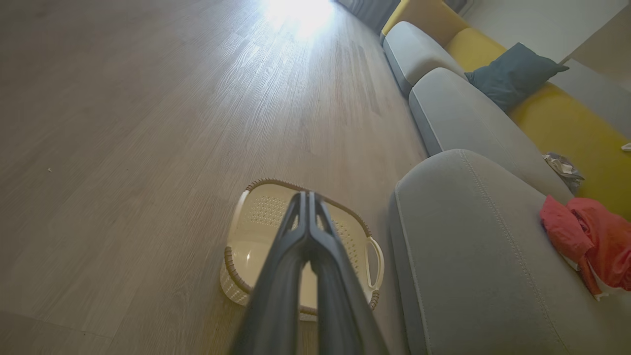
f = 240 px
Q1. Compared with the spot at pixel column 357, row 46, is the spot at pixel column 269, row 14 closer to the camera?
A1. yes

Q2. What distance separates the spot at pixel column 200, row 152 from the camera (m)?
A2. 0.63

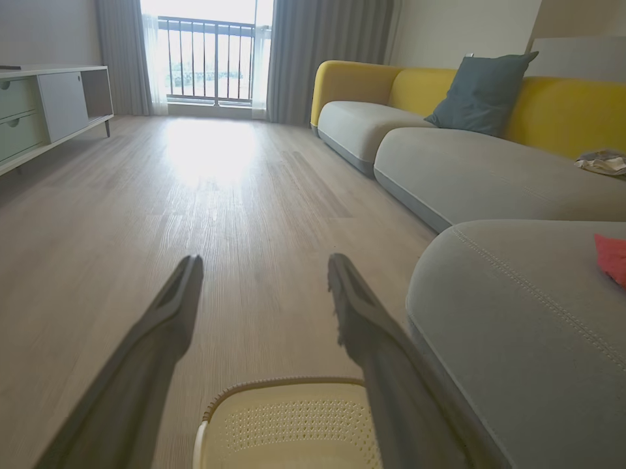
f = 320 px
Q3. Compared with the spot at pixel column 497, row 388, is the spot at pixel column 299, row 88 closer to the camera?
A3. no

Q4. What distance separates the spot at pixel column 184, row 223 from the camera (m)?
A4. 1.20

